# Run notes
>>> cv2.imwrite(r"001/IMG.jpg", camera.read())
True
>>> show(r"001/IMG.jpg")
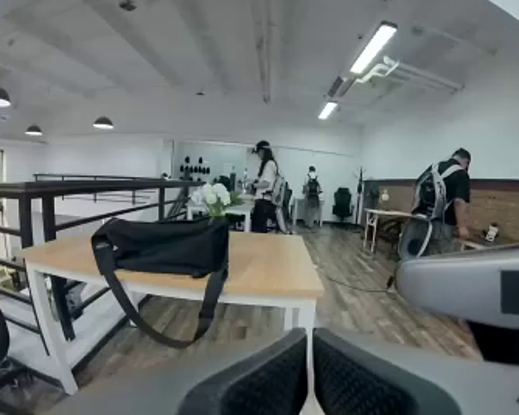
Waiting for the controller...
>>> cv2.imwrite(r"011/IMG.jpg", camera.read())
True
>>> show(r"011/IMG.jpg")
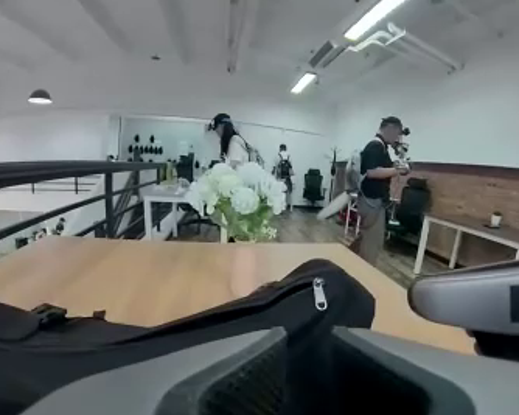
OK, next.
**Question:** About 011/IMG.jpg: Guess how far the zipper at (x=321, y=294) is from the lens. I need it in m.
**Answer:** 0.21

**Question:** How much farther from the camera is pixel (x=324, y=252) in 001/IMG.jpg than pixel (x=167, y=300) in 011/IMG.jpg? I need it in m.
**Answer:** 3.25

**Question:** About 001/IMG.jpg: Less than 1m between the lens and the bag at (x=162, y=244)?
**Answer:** yes

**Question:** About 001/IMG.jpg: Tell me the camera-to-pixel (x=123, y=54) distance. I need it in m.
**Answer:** 4.15

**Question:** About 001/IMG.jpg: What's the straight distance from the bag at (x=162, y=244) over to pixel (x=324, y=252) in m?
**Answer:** 3.34

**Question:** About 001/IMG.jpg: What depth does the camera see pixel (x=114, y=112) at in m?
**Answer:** 5.90

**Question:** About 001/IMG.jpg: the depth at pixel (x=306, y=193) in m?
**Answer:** 5.52

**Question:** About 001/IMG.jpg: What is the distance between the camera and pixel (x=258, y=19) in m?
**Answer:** 2.80

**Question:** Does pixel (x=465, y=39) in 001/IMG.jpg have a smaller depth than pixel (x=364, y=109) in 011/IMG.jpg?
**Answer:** yes

